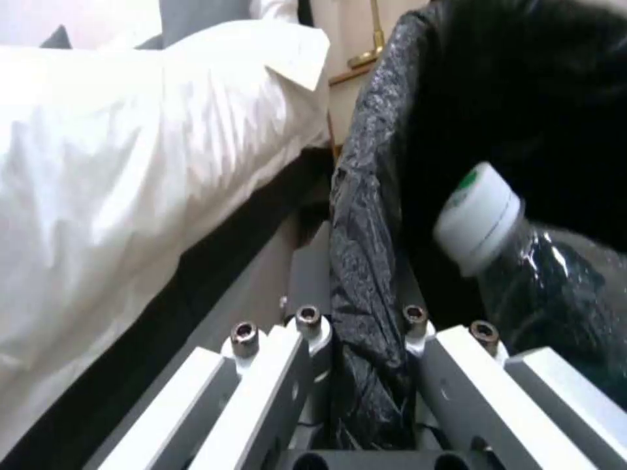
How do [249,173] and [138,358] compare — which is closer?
[138,358]

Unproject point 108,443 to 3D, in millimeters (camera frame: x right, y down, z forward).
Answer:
(-258, 193, 396)

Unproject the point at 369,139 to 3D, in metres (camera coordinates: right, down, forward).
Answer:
(0.019, -0.026, 0.112)

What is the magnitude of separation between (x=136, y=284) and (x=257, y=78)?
0.475m

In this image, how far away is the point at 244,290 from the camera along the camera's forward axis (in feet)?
2.218

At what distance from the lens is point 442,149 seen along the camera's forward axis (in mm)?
175

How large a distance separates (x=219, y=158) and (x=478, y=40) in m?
0.480

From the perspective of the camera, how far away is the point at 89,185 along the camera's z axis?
35.5 cm

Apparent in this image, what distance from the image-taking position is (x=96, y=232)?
35.0 cm

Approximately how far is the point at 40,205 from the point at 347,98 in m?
0.874

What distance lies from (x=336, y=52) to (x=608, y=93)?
1278 millimetres

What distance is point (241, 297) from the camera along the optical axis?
66.1 cm

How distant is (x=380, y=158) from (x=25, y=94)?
0.393 metres

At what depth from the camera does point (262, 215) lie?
793mm

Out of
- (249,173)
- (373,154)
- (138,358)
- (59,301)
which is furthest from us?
(249,173)

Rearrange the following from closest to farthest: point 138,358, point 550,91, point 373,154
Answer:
point 373,154, point 550,91, point 138,358

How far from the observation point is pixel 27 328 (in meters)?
0.292

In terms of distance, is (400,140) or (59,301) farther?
(59,301)

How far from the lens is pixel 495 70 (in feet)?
0.499

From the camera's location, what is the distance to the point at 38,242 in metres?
0.303

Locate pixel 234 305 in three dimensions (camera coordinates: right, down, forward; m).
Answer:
(-0.160, 0.101, 0.636)

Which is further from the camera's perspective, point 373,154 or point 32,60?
point 32,60

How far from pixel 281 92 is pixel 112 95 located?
46.2 centimetres
